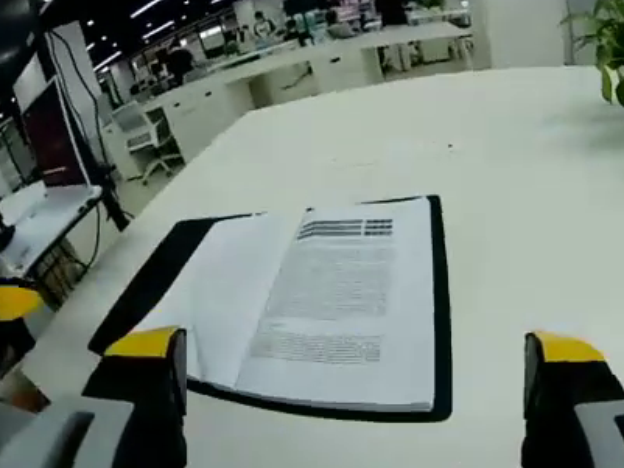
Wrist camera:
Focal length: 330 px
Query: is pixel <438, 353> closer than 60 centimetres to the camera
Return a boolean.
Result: True
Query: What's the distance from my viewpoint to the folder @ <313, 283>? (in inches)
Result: 14.8 inches
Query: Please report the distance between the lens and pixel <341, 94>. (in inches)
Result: 41.7 inches
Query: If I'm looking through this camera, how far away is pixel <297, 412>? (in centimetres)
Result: 26.5 centimetres
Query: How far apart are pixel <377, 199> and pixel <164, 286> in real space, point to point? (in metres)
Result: 0.356 metres
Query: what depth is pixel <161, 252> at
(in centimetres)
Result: 55.4 centimetres
